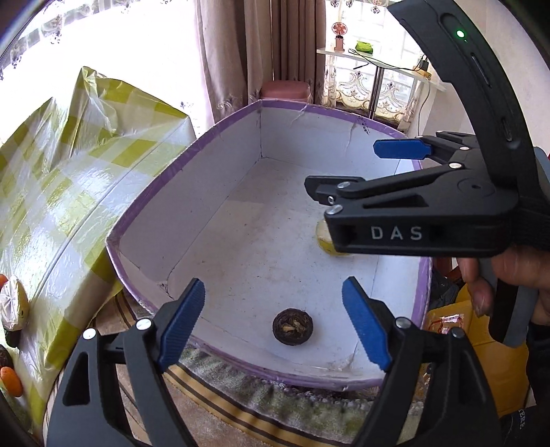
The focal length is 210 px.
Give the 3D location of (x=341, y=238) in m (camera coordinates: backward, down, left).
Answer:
(-0.087, 0.005, -0.029)

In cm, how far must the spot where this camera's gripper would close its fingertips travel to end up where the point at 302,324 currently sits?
8.6

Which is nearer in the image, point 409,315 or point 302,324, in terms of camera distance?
point 409,315

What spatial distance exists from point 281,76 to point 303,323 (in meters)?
1.58

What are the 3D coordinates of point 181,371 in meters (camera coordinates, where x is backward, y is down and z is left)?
(-0.102, 0.092, 0.059)

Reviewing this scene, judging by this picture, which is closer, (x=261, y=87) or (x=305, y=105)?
(x=305, y=105)

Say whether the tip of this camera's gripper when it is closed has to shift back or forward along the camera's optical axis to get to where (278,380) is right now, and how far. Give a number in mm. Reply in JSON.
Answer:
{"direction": "back", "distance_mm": 45}

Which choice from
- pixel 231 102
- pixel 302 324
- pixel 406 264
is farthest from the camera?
pixel 231 102

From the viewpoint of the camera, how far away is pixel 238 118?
272 mm

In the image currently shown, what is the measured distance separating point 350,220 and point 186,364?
130mm

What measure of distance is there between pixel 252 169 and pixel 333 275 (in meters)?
0.23

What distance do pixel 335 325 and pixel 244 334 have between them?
3.89 inches

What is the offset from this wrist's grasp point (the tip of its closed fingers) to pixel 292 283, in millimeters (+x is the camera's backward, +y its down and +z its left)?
(-108, 31, -22)

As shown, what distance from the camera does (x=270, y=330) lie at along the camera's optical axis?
206 mm

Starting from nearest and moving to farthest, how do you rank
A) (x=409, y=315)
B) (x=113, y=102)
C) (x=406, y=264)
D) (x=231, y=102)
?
1. (x=409, y=315)
2. (x=406, y=264)
3. (x=113, y=102)
4. (x=231, y=102)

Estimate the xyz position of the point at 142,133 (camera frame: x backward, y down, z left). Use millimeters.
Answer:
(-258, -143, 203)

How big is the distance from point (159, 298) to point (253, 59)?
1.07 m

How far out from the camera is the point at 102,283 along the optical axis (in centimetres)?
14.0

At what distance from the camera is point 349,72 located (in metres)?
1.28

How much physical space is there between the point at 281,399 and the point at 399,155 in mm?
210

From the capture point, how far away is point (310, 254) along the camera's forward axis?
261 mm

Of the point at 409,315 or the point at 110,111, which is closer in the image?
the point at 409,315

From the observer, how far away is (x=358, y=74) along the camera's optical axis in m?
1.26

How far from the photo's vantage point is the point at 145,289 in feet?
0.47

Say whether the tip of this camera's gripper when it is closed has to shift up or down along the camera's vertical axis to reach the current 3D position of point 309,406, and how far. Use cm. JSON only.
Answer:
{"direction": "down", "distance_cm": 7.7}

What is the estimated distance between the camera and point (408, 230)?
0.07 meters

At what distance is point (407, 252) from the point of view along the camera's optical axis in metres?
0.07
